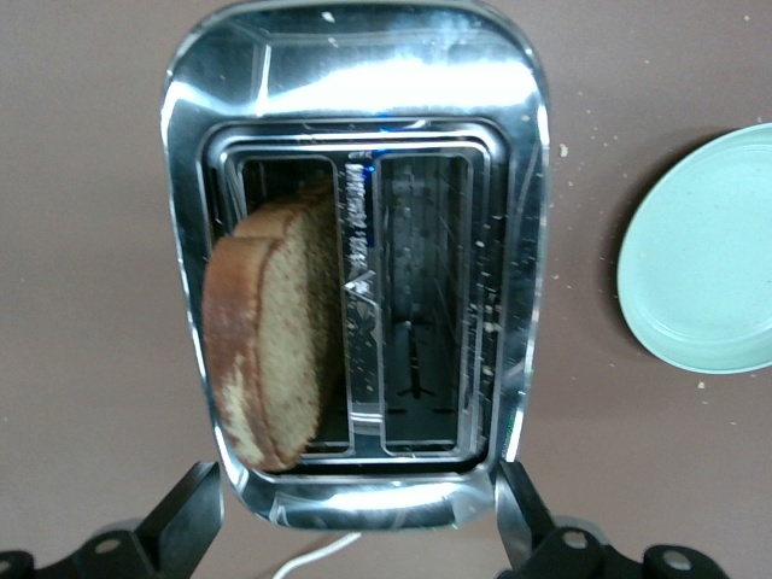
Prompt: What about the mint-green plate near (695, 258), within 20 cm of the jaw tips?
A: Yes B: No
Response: B: No

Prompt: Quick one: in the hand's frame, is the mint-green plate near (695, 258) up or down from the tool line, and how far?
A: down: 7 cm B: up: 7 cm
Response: B: up: 7 cm

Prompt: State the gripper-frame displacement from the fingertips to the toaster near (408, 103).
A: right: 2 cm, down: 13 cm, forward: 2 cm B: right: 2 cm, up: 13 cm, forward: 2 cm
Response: B: right: 2 cm, up: 13 cm, forward: 2 cm

